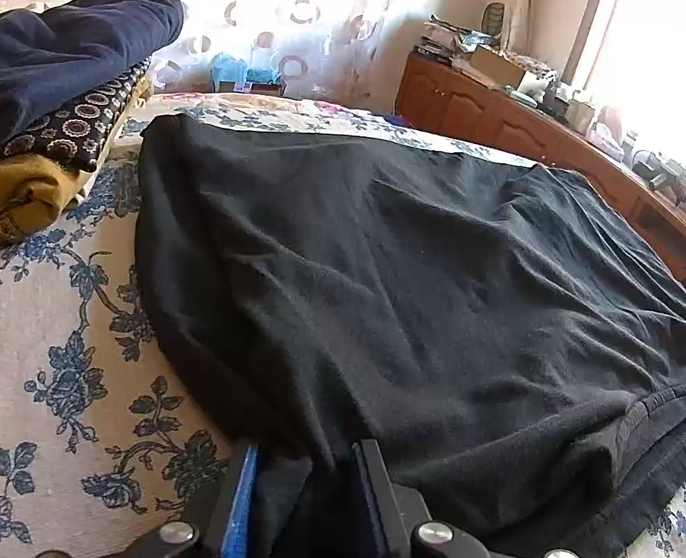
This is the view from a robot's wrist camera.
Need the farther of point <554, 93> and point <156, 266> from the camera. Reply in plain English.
The farther one is point <554, 93>.

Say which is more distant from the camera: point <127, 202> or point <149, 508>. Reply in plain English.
point <127, 202>

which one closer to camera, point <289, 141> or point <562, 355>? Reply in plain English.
Point <562, 355> is closer to the camera.

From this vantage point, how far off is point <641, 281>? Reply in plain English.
Point <641, 281> sits about 30.4 cm away.

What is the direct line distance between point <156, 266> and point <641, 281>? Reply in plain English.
It comes to 36.7 cm.

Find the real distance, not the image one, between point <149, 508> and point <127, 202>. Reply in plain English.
Close to 17.5 cm.

